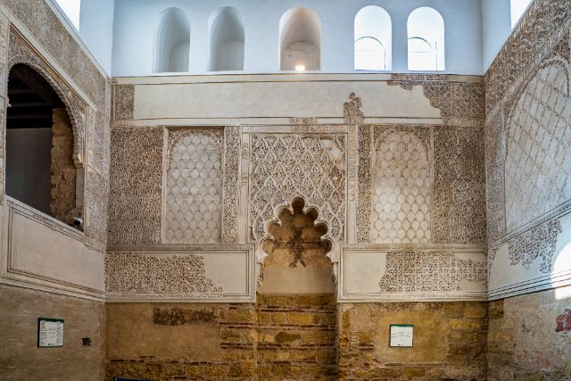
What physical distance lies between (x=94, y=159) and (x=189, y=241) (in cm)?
127

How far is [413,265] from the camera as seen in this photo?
7.23 meters

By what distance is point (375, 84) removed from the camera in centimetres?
754

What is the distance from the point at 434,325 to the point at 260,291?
185 centimetres

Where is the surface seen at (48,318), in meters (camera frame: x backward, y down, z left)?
(-5.75, 1.03, 1.91)

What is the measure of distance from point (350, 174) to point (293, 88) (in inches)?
43.1

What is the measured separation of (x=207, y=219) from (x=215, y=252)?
36cm

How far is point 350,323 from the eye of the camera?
23.5ft

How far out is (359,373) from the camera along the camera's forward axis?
7113 millimetres

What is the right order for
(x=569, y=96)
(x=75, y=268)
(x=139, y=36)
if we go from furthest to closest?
(x=139, y=36) → (x=75, y=268) → (x=569, y=96)

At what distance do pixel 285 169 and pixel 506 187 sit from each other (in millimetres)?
2224

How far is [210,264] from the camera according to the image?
23.9 ft

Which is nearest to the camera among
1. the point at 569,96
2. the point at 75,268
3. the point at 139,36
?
the point at 569,96

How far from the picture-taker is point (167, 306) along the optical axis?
725cm

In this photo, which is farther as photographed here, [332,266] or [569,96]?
[332,266]

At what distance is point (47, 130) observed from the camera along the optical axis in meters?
7.64

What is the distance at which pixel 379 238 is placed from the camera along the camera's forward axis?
7301 millimetres

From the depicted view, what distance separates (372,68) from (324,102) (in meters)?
0.84

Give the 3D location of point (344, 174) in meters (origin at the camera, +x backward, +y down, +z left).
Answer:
(-7.43, -0.17, -0.62)

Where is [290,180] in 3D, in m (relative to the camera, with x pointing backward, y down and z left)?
(-7.45, -0.10, -0.05)

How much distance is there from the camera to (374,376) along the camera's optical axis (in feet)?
23.3

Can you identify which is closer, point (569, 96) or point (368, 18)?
point (569, 96)
